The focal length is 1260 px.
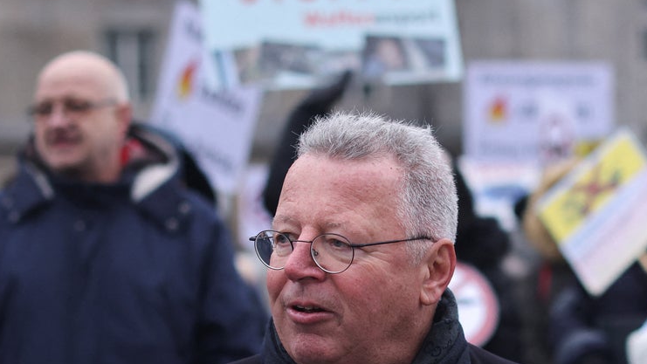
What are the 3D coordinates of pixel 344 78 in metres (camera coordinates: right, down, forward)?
(0.07, -0.37, 4.47)

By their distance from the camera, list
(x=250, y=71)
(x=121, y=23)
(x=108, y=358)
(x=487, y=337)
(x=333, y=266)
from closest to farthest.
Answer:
(x=333, y=266), (x=108, y=358), (x=487, y=337), (x=250, y=71), (x=121, y=23)

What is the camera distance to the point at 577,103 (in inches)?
492

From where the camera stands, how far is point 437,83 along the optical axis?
30766mm

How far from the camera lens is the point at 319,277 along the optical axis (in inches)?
87.9

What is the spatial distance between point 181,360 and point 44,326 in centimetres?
42

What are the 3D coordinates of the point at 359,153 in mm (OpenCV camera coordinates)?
(64, -52, 2263)

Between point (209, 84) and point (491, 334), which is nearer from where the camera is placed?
point (491, 334)

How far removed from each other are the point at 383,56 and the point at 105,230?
2734 millimetres

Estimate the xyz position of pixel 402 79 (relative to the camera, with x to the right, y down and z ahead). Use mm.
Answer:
(397, -511, 6307)

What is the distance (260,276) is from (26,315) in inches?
141

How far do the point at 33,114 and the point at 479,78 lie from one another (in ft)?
27.2

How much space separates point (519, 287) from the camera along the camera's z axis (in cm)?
577

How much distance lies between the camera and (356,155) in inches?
88.9

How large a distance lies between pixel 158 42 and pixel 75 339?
25.9m

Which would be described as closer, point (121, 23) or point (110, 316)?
point (110, 316)

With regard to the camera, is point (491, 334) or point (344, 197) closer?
point (344, 197)

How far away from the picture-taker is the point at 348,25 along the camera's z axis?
21.4ft

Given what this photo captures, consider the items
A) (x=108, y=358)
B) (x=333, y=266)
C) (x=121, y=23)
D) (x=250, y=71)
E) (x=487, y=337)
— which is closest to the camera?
(x=333, y=266)

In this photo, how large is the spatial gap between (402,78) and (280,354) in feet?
13.4

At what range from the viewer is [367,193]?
2242 millimetres

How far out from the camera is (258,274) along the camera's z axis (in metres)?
7.30

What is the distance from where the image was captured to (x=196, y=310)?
3.91 meters
